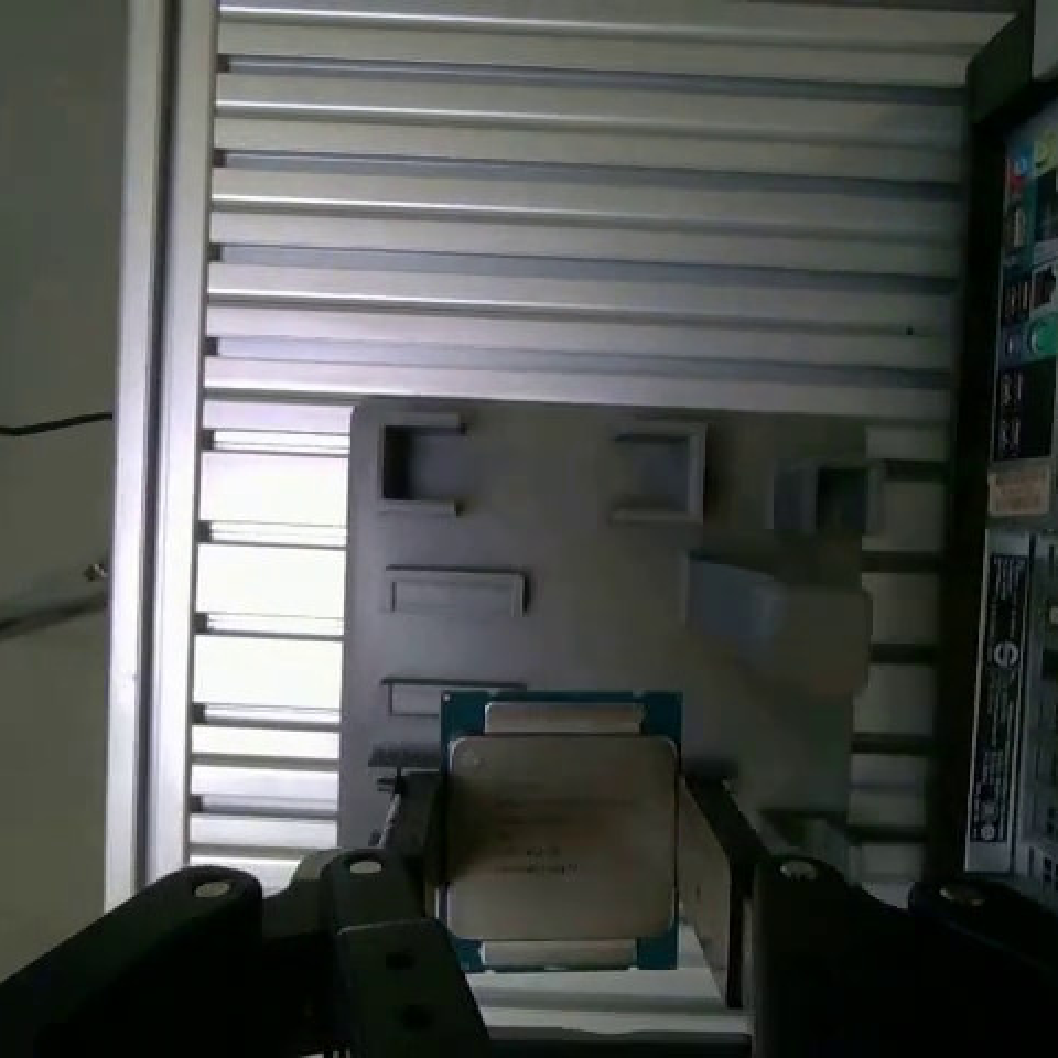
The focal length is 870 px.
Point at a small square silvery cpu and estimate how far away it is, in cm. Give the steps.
Location: (563, 781)
Edge pixels: (559, 693), (559, 968)
Span in the image = 968 - 693 = 275 px
Actual span: about 5.0 cm
Depth = focal length * actual span / span in the image = 870 * 5.0 / 275 = 15.8 cm
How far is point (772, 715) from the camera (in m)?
0.37
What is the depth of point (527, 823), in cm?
15.9
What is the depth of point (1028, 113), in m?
0.33
